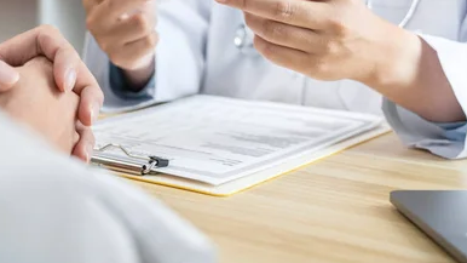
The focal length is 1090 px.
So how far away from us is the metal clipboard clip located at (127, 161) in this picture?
0.833 m
